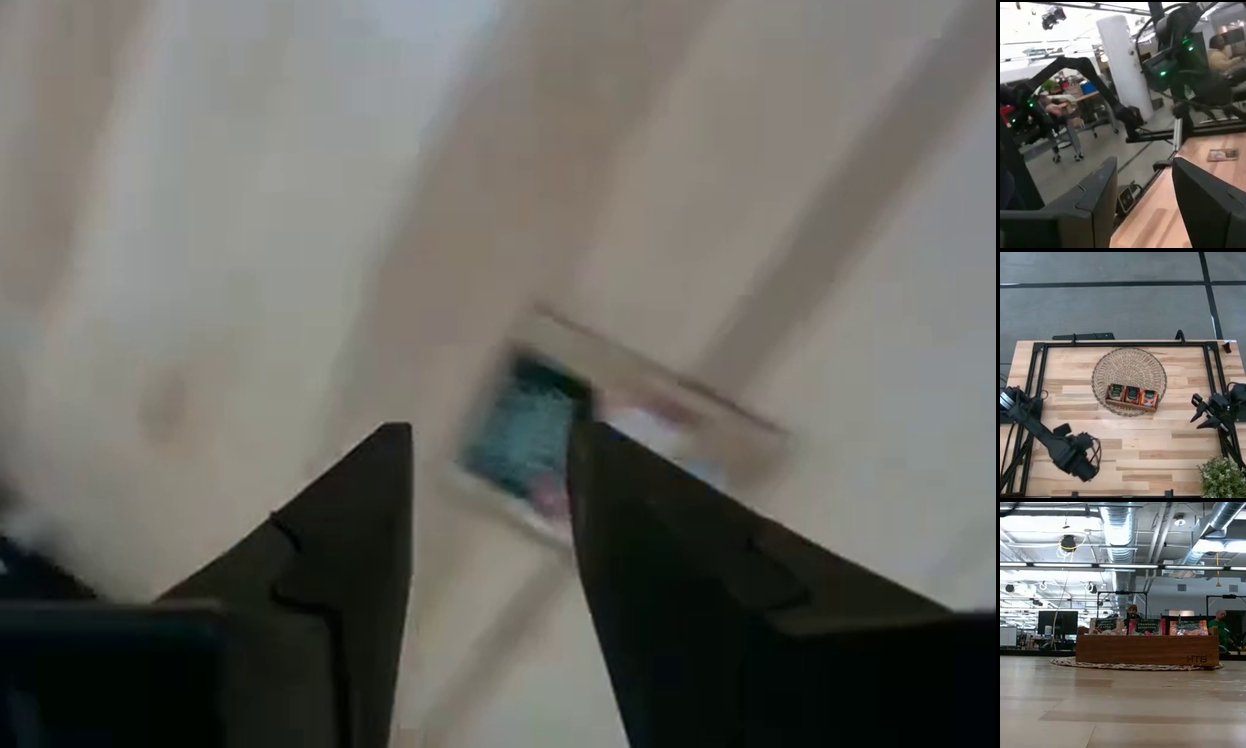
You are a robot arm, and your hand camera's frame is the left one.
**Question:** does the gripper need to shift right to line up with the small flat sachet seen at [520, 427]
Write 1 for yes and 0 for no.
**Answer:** 1

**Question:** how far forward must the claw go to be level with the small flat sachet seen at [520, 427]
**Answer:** 11.0 cm

